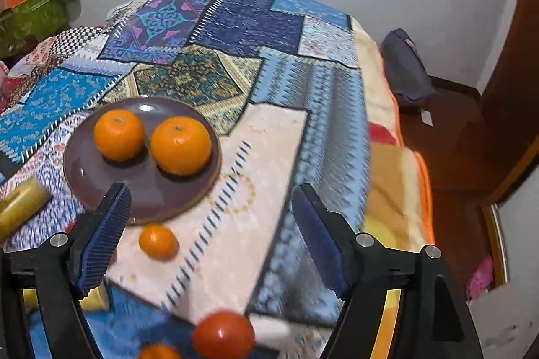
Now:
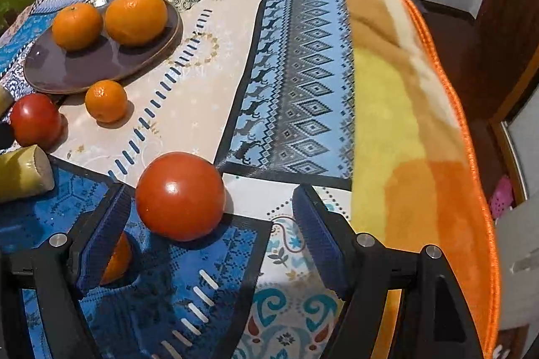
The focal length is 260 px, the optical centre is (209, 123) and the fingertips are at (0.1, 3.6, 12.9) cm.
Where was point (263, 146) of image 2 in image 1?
[282, 299]
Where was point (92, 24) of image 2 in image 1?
[136, 142]
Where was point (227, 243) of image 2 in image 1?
out of view
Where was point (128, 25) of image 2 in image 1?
[174, 161]
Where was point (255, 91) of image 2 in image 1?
[282, 254]
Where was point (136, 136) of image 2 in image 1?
[182, 274]
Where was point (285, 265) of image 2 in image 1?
out of view
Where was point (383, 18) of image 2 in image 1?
[397, 188]
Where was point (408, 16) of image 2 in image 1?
[418, 185]
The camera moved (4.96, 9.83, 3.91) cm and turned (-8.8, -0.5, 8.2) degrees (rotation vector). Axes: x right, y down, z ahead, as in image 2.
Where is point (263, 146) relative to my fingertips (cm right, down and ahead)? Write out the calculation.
Match in image 1: (282, 299)
Lens distortion: too large to triangulate
Estimated depth ≈ 16.1 cm
Right of the camera = (x - centre x) · depth / focal length = (263 - 209) · 16.1 / 260 = 3.3 cm
Down from the camera = (y - centre y) · depth / focal length = (146 - 123) · 16.1 / 260 = 1.4 cm
From the fingertips = (right, down, depth) - fingertips = (3.3, 1.4, 16.1) - (0.1, 3.6, 12.9) = (3.2, -2.2, 3.2) cm
Between the fingers? no
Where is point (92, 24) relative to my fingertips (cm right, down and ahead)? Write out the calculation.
Match in image 1: (136, 142)
Lens distortion: too large to triangulate
Estimated depth ≈ 25.2 cm
Right of the camera ≈ -13.0 cm
Down from the camera ≈ -10.9 cm
From the fingertips = (right, down, depth) - fingertips = (-13.0, -10.9, 25.2) - (0.1, 3.6, 12.9) = (-13.1, -14.5, 12.3) cm
Between the fingers? no
